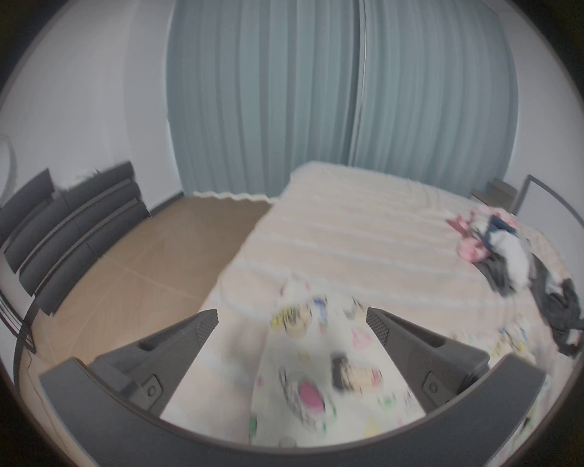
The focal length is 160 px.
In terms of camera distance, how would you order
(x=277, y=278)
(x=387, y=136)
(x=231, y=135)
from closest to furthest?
(x=277, y=278), (x=387, y=136), (x=231, y=135)

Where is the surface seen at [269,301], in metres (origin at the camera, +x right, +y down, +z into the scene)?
(-0.030, 0.092, 0.202)

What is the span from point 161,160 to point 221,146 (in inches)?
23.50

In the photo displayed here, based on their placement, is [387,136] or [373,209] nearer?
[373,209]

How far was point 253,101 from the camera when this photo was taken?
3.130 feet

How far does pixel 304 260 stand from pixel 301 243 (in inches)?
1.75

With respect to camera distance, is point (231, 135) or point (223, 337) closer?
point (223, 337)

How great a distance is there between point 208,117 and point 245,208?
0.862 metres

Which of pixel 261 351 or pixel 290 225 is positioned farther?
pixel 290 225

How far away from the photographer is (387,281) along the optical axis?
0.226 m

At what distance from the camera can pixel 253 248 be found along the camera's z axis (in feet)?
0.960

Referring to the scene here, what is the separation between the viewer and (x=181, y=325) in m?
0.061

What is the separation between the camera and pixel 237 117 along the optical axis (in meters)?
1.042

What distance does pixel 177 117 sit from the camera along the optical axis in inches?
40.25

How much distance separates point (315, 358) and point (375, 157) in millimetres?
1284

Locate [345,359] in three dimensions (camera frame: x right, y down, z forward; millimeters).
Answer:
(57, 135, 136)

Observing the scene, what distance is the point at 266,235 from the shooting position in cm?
32.4

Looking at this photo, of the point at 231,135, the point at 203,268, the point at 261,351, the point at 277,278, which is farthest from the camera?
the point at 231,135

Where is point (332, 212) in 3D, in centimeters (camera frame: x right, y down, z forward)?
(11.0, -5.6, 40.9)

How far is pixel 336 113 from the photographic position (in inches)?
35.77

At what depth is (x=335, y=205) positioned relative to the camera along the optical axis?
17.23 inches

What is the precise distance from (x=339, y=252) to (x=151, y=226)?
4.890 feet

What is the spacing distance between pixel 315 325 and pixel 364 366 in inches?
2.90
